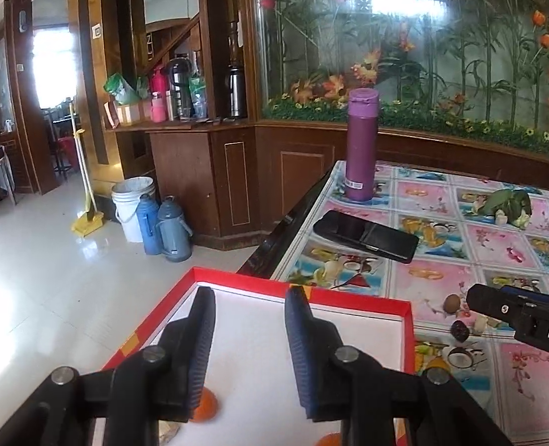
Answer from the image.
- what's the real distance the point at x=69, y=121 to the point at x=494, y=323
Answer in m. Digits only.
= 4.37
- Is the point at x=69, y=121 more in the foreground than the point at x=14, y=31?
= nope
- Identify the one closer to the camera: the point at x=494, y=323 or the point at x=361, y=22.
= point at x=494, y=323
